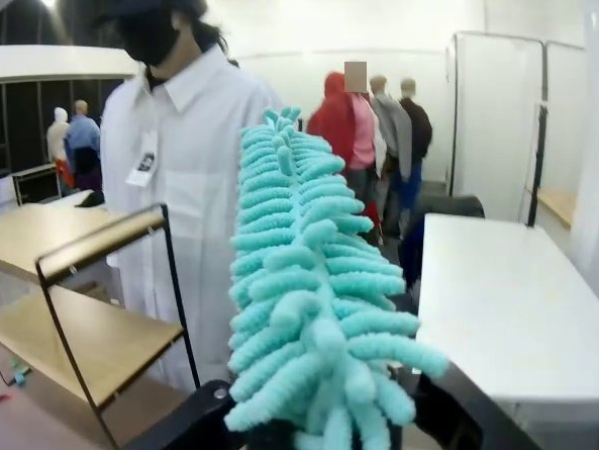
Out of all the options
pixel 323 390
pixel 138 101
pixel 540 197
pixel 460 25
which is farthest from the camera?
pixel 460 25

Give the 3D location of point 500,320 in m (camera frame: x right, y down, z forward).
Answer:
(0.491, 0.230, 0.775)

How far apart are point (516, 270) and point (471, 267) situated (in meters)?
0.161

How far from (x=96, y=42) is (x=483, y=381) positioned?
7088 mm

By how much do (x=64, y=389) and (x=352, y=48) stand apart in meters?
5.295

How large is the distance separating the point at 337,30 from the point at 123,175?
4931 mm

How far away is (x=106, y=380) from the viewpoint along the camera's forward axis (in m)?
0.400

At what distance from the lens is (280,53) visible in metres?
5.061

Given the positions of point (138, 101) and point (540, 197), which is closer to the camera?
point (138, 101)

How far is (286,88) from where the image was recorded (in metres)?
5.185

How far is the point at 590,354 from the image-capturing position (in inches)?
23.45

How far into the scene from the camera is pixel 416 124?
311.1 centimetres

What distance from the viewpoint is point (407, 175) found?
319.8cm

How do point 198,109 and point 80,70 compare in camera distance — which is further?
point 80,70

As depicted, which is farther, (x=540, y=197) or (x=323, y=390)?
(x=540, y=197)

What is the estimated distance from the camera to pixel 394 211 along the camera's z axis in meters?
3.416

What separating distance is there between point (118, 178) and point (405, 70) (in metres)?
4.831

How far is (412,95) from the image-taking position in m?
3.150

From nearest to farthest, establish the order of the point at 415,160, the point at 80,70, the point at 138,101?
the point at 138,101
the point at 415,160
the point at 80,70

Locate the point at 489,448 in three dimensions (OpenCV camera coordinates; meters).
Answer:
(0.043, 0.051, 0.064)

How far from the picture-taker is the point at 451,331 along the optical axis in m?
0.752

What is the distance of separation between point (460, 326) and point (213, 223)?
592 millimetres

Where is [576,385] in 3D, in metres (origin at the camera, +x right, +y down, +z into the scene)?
(0.551, 0.315, 0.521)
